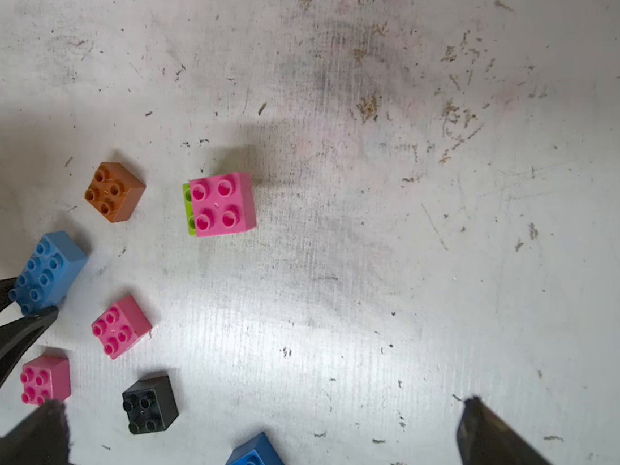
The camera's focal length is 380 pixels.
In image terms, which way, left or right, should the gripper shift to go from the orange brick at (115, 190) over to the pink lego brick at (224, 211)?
Right
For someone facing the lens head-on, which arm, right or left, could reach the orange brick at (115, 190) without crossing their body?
Right
